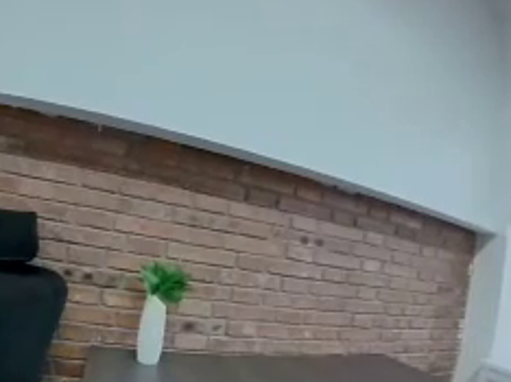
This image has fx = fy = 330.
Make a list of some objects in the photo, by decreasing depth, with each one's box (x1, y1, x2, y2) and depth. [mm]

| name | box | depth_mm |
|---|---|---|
| green plant | [140, 260, 190, 308] | 909 |
| white vase | [135, 295, 166, 365] | 895 |

